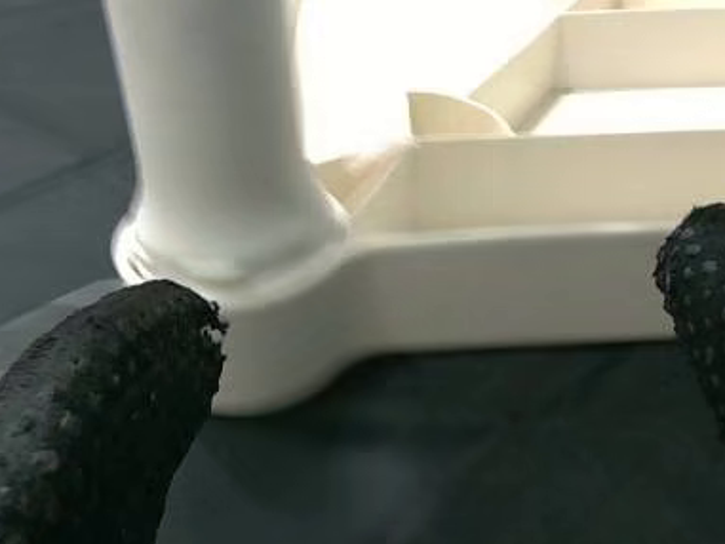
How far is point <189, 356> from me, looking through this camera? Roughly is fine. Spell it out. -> nine centimetres
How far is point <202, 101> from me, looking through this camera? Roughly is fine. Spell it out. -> fourteen centimetres
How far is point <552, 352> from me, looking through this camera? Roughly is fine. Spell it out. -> nineteen centimetres
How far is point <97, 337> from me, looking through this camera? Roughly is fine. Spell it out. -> eight centimetres
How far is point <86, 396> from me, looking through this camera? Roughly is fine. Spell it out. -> seven centimetres
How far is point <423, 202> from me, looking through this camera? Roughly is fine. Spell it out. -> eighteen centimetres
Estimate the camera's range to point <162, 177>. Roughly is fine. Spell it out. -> fifteen centimetres
